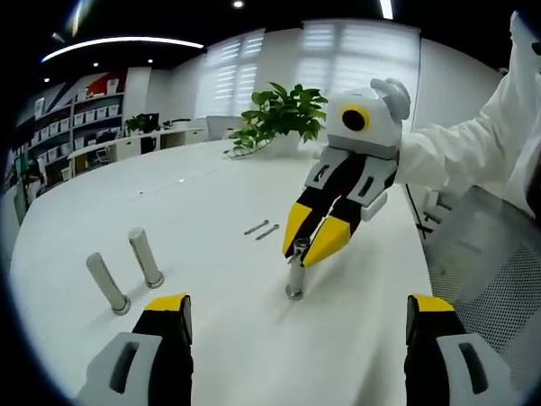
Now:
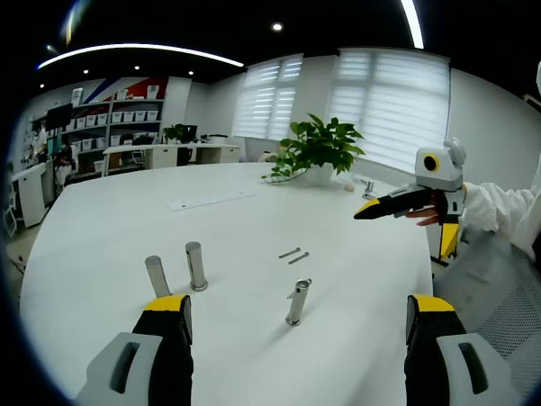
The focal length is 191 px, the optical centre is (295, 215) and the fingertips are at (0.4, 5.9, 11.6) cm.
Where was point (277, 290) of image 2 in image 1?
[248, 270]
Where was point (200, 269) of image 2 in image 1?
[151, 262]
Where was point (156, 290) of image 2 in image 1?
[105, 293]
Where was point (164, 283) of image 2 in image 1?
[111, 284]
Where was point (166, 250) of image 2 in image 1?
[121, 245]
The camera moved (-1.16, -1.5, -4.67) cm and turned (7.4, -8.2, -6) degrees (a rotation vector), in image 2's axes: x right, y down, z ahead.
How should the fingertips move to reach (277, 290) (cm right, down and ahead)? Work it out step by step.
Match in image 1: (248, 270)
Lens distortion: too large to triangulate
Depth by eye ~ 24.9 cm
Right of the camera ~ -2.5 cm
Down from the camera ~ 10.4 cm
From the fingertips = (right, down, depth) - fingertips = (-2.5, 10.4, 24.9) - (0.4, 5.9, 11.6) = (-2.9, 4.5, 13.3) cm
Would the fingertips close on that exact spot? no
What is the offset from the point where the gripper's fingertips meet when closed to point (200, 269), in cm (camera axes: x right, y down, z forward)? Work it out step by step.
Match in image 1: (151, 262)
Lens distortion: too large to triangulate
Depth by eye ~ 20.8 cm
Right of the camera ~ -11.8 cm
Down from the camera ~ 6.7 cm
From the fingertips = (right, down, depth) - fingertips = (-11.8, 6.7, 20.8) - (0.4, 5.9, 11.6) = (-12.2, 0.8, 9.2) cm
Would the fingertips close on that exact spot? no
